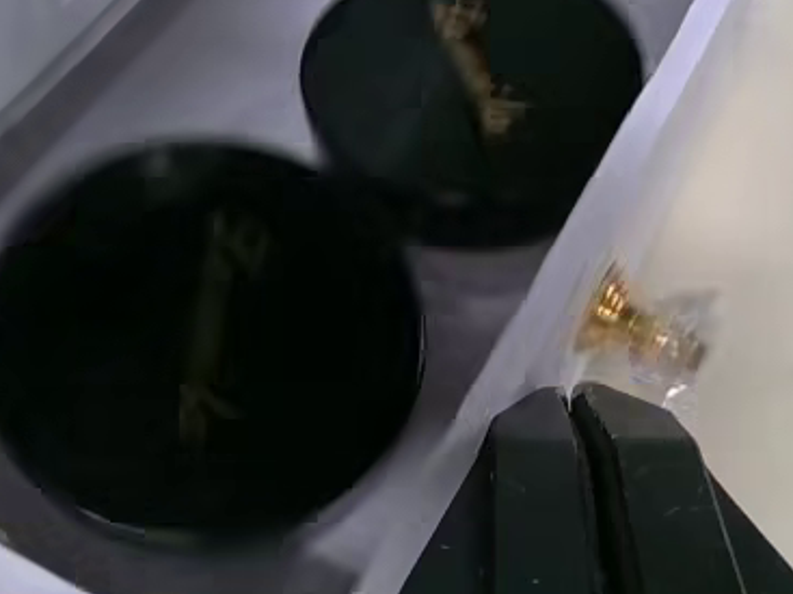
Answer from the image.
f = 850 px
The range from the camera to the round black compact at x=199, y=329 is 10.4 cm.
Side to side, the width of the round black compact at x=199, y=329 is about 4.9 cm.
